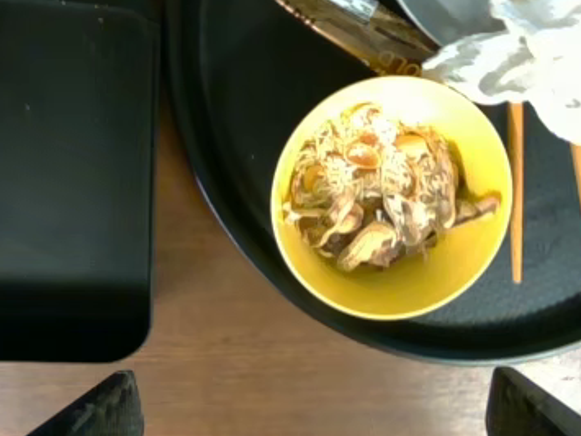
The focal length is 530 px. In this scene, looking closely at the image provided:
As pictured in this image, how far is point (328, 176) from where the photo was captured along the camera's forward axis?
287mm

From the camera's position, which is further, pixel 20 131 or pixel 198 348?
pixel 198 348

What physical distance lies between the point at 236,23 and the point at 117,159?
97 millimetres

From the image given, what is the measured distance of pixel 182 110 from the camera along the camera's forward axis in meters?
0.272

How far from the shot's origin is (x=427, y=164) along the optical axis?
0.942ft

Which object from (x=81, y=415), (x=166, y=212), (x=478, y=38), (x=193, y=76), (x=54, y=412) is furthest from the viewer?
(x=54, y=412)

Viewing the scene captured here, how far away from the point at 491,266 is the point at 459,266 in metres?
0.054

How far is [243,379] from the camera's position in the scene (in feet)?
1.072

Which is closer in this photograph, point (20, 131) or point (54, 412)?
point (20, 131)

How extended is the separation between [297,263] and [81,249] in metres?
0.123

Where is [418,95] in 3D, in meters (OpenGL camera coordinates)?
(0.063, 0.060, -0.259)

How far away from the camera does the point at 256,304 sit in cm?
31.7

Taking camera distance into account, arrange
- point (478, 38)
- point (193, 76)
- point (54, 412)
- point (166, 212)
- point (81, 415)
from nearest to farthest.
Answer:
point (81, 415), point (478, 38), point (193, 76), point (166, 212), point (54, 412)

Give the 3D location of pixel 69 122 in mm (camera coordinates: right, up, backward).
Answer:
(-116, 50, -284)

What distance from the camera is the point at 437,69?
0.247 m

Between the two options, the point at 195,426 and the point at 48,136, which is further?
the point at 195,426

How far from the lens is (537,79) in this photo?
0.802 feet

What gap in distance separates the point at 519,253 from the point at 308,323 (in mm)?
136

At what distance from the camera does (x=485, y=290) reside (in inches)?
12.68

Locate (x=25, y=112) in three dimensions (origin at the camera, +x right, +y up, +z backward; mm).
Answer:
(-138, 55, -282)

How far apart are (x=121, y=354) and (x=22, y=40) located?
167 millimetres

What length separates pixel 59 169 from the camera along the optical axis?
0.289 m

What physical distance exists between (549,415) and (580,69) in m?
0.226
